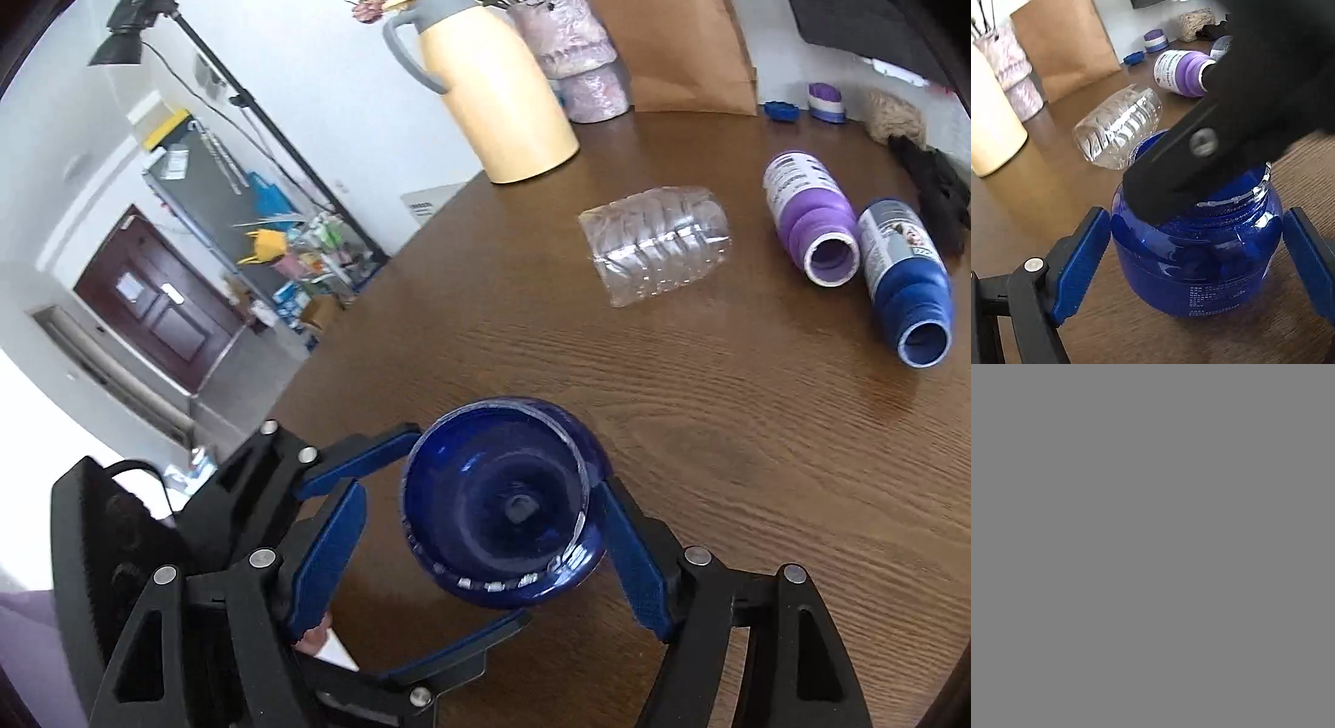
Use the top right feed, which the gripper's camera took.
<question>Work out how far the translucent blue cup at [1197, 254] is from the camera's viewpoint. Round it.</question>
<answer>10 centimeters.</answer>
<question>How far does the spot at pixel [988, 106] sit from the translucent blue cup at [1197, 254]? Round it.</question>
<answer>46 centimeters.</answer>
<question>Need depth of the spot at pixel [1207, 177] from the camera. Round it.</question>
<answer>6 centimeters.</answer>
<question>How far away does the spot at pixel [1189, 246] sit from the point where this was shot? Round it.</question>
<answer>10 centimeters.</answer>
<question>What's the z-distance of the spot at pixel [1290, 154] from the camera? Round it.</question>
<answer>21 centimeters.</answer>
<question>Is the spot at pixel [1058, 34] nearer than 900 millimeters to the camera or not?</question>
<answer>Yes.</answer>
